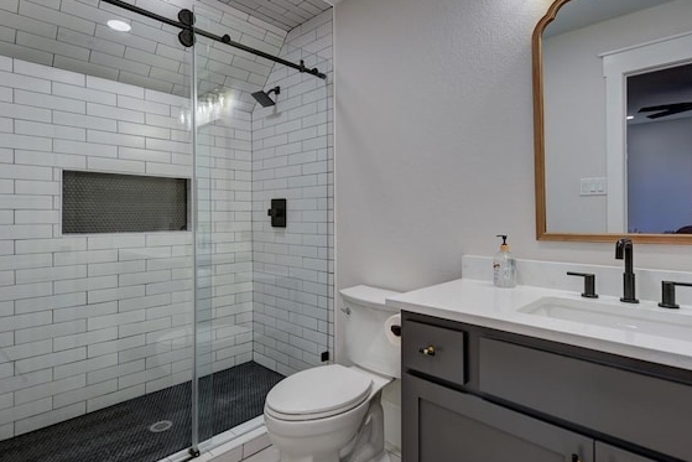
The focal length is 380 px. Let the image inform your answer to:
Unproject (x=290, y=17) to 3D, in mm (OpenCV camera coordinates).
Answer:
(-369, -1413, 2465)

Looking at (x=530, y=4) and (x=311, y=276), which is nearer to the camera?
(x=530, y=4)

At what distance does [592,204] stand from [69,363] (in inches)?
105

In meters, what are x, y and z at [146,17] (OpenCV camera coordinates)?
(-1.07, -1.14, 1.99)

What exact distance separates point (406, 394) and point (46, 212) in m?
2.04

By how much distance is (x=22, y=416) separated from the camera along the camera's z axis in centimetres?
194

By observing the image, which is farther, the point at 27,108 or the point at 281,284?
the point at 281,284

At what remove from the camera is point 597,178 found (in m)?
1.41

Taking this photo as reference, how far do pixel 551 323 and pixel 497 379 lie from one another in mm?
215

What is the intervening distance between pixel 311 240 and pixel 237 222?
512 millimetres

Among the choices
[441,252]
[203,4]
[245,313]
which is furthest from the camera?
[245,313]

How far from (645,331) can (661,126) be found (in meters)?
0.69

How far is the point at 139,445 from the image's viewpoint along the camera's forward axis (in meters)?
1.88

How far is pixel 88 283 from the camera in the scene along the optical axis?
217cm

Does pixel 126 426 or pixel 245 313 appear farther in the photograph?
pixel 245 313

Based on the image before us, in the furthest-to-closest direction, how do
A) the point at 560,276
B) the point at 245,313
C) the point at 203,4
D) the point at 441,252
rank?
the point at 245,313, the point at 203,4, the point at 441,252, the point at 560,276

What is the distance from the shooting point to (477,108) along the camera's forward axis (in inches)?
66.8

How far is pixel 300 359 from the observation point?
251 cm

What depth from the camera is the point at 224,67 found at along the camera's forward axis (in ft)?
7.26

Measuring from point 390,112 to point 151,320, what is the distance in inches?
75.7

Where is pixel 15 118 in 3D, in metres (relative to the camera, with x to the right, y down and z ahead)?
(-1.64, -0.56, 1.85)

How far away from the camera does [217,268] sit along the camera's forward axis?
237 centimetres

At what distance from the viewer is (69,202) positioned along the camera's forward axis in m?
2.09
